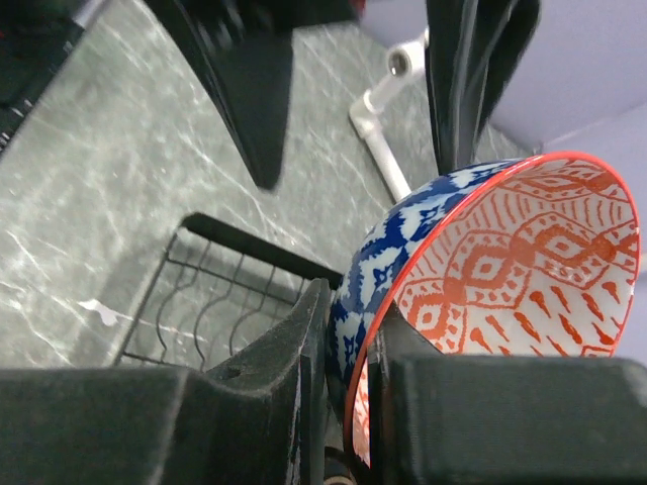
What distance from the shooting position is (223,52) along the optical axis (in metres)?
0.177

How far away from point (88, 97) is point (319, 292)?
0.424 meters

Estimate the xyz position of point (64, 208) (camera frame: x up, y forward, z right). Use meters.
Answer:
(0.031, 0.420, -0.232)

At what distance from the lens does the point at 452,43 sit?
12.5 centimetres

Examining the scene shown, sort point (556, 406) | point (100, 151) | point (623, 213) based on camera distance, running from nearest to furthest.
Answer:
point (556, 406) < point (623, 213) < point (100, 151)

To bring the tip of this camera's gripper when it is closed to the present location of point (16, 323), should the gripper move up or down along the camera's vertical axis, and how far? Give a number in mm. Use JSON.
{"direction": "down", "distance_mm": 48}

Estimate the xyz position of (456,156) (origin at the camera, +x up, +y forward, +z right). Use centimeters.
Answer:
(2.9, 14.4, 4.5)

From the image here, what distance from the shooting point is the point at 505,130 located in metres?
0.801

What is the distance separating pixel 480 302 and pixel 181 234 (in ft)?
1.182

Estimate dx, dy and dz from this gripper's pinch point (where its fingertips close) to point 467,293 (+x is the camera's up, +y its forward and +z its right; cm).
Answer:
(-0.2, 1.5, 4.5)

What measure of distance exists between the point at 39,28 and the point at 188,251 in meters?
0.245

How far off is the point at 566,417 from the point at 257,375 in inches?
2.13

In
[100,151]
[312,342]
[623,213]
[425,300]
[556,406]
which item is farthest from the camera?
[100,151]

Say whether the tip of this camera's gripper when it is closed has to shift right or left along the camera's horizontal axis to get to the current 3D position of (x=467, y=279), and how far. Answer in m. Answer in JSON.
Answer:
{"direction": "right", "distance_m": 0.044}

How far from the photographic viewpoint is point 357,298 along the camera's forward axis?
3.96 inches

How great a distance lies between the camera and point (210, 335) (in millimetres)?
450

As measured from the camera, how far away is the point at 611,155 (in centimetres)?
68.9

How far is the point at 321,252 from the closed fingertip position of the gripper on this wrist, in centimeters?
38.8

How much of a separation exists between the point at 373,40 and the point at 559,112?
36.0cm

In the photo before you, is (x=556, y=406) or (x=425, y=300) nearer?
(x=556, y=406)

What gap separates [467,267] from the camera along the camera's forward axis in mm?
160

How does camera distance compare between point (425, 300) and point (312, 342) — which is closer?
point (312, 342)

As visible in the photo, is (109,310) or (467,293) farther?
(109,310)

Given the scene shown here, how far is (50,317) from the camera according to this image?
39.4 centimetres

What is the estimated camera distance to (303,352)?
0.286ft

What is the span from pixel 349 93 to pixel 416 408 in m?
0.635

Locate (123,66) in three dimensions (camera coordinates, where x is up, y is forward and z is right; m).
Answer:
(0.184, 0.479, -0.207)
